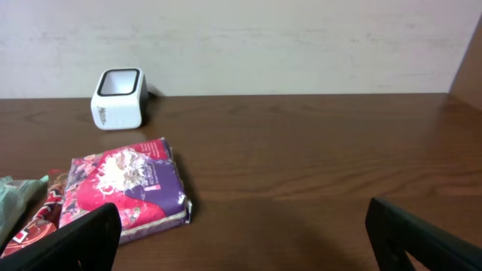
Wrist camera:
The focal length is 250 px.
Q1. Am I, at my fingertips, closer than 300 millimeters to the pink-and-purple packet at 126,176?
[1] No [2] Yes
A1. 2

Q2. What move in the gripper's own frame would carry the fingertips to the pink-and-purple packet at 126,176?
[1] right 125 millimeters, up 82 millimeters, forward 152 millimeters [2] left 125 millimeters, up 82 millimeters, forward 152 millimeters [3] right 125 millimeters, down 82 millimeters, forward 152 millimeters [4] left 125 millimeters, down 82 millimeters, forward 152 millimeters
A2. 4

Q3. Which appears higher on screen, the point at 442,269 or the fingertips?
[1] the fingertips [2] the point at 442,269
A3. 1

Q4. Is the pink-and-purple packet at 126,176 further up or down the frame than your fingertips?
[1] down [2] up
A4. 2

